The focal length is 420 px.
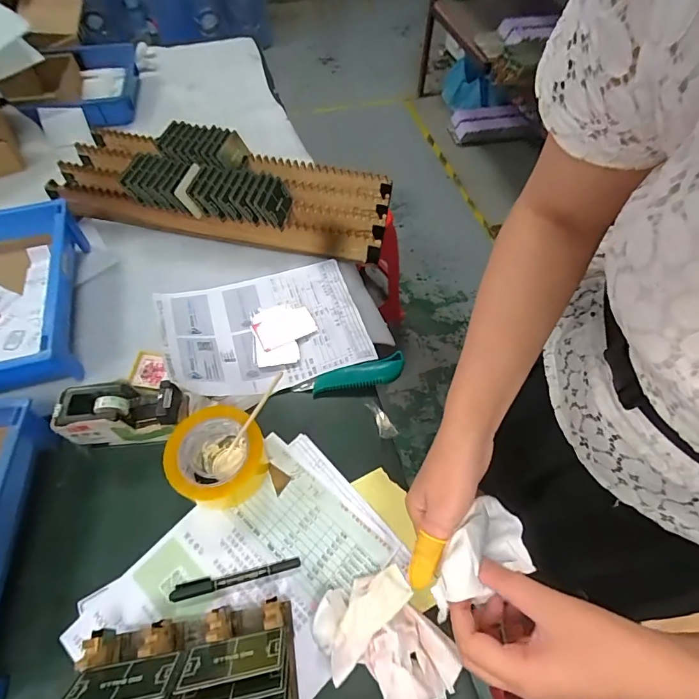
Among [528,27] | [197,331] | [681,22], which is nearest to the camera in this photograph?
[681,22]

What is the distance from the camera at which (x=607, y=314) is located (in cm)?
38.6

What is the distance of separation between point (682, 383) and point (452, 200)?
1.798 m

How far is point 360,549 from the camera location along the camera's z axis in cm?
47.4

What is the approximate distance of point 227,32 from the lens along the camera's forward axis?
6.843 ft

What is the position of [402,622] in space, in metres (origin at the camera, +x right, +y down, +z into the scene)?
(0.053, 0.273, 0.420)

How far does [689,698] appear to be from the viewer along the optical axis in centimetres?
23.0

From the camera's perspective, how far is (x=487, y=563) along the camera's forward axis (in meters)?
0.309

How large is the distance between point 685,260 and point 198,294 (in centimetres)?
60.2

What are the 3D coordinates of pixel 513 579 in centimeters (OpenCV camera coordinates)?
(11.5, 16.2, 29.6)

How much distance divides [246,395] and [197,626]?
0.259 m

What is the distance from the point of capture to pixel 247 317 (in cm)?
65.3

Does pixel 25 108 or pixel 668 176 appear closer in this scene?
pixel 668 176

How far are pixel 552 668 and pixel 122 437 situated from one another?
19.00 inches

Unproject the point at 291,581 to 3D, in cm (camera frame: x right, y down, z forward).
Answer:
(-6.3, 25.3, 45.8)

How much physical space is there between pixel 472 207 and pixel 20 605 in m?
1.865

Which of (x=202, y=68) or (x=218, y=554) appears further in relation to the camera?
(x=202, y=68)

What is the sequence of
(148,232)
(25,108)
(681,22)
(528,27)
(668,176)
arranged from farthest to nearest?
(528,27) → (25,108) → (148,232) → (668,176) → (681,22)

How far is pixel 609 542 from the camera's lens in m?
0.509

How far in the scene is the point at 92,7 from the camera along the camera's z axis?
1.963 m

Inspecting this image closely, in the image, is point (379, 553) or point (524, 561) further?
point (379, 553)

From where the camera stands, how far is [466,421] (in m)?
0.335

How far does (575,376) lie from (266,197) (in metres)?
0.503
